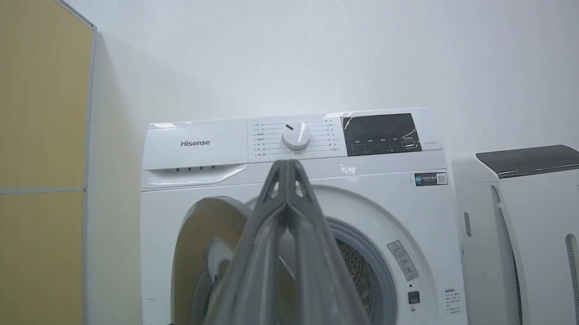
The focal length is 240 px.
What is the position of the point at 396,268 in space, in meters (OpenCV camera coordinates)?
(0.206, 0.206, 0.459)

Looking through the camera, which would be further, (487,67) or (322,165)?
(487,67)

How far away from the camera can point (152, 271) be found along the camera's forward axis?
1.382ft

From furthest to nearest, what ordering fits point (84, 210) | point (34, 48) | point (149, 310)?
point (84, 210) → point (34, 48) → point (149, 310)

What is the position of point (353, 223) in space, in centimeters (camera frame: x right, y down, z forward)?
(12.2, 11.8, 46.1)

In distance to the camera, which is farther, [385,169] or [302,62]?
[302,62]

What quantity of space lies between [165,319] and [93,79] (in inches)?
39.12

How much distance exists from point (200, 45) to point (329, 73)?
1.746ft

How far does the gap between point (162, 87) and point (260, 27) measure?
459 mm

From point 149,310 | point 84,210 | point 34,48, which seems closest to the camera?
point 149,310

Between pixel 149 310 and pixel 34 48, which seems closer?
pixel 149 310

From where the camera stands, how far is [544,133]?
0.920m

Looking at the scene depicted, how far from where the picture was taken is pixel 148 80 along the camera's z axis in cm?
92.7

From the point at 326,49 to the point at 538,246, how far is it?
924 mm

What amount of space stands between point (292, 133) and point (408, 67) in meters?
0.737

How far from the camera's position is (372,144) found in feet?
1.553

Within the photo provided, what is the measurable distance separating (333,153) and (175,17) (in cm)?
93.5

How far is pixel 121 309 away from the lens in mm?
899

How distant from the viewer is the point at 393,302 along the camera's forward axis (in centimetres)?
45.2

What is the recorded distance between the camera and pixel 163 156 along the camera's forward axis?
0.454m

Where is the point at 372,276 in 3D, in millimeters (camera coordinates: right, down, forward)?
(161, 223, 465)

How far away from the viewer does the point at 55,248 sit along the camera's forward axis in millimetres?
782

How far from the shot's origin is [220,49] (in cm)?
92.7
